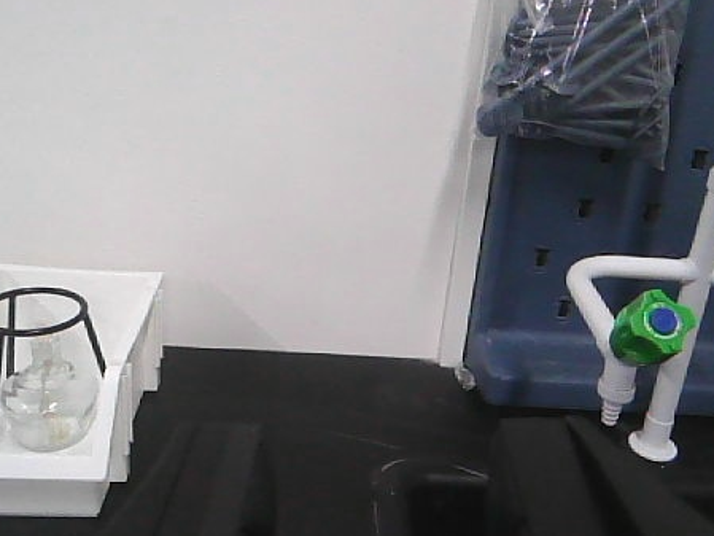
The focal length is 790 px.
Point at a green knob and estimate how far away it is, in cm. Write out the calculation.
Position in the image: (652, 326)
Edge pixels: (629, 363), (671, 299)
Size in the image = √((671 - 629)² + (363 - 299)²) = 77 px
True size ≈ 4.9 cm
Depth = focal length × true size / size in the image = 790 × 4.9 / 77 = 50.3 cm
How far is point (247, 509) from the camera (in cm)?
9.8
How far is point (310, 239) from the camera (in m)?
0.81
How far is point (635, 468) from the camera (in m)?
0.10
